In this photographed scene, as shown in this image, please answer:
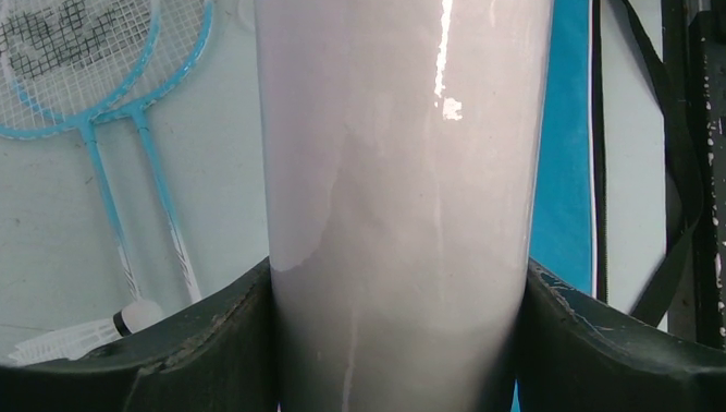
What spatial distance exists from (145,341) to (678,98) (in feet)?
1.409

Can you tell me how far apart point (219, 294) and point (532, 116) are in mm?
78

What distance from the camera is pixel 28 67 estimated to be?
0.448 meters

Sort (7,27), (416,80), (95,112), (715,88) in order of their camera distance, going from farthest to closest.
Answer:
(7,27)
(95,112)
(715,88)
(416,80)

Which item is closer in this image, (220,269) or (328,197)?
(328,197)

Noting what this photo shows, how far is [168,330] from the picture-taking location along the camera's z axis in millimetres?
89

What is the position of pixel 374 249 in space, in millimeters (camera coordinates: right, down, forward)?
(2, 8, 86)

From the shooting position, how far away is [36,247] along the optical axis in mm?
390

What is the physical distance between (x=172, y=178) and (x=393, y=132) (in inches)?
13.96

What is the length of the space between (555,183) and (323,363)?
286mm

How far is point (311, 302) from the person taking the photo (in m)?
0.096

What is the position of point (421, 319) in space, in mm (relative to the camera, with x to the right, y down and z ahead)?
(11, 22, 89)

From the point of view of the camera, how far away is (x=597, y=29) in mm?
380

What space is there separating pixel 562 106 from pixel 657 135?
0.269 ft

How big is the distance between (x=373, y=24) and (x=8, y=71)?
0.502 meters

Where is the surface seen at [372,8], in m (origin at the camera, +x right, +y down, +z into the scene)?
(0.002, -0.032, 0.075)

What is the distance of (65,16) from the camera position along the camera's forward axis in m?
0.461

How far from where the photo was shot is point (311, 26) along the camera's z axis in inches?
3.15

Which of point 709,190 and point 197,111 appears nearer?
point 709,190

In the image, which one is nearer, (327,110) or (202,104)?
(327,110)

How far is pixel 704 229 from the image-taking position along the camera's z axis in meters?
0.325

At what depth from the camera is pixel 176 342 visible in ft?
0.267

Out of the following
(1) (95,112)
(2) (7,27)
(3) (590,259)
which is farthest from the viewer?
(2) (7,27)
